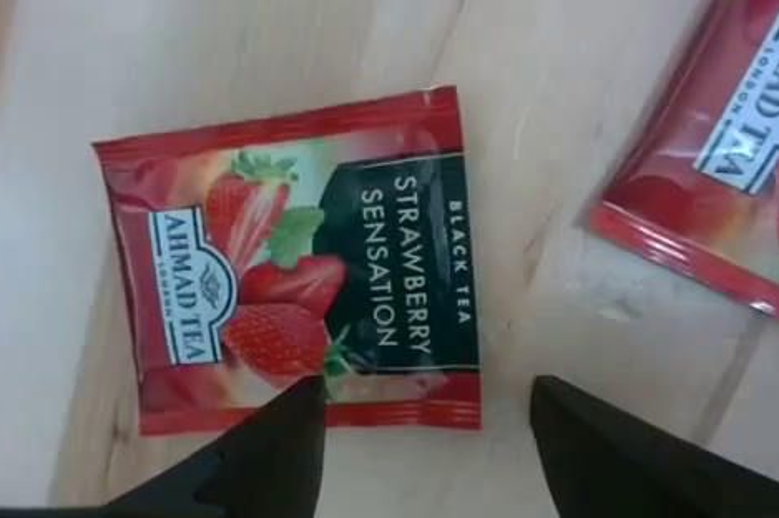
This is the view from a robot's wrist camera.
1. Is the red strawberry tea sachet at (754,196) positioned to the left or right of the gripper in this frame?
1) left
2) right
2
